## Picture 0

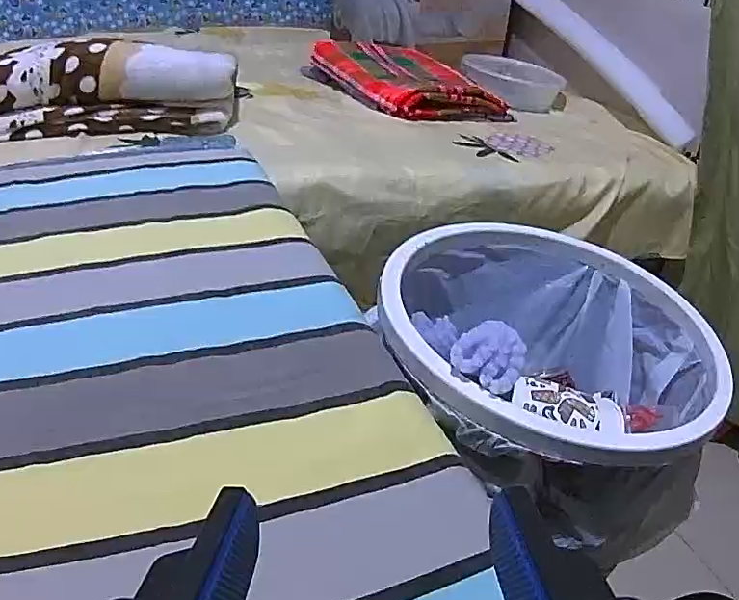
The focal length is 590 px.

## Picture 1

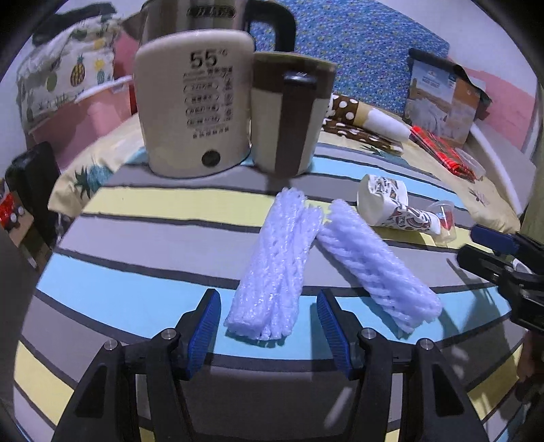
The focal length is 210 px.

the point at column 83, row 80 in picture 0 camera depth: 73 cm
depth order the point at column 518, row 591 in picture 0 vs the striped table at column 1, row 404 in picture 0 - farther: the striped table at column 1, row 404 in picture 0
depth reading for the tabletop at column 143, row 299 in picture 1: 12 cm
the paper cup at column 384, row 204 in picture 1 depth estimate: 16 cm
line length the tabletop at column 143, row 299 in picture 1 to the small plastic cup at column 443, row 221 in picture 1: 29 cm
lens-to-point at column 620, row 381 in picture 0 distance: 44 cm
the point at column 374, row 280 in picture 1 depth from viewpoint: 13 cm
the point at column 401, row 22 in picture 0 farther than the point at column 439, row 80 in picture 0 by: 22 cm
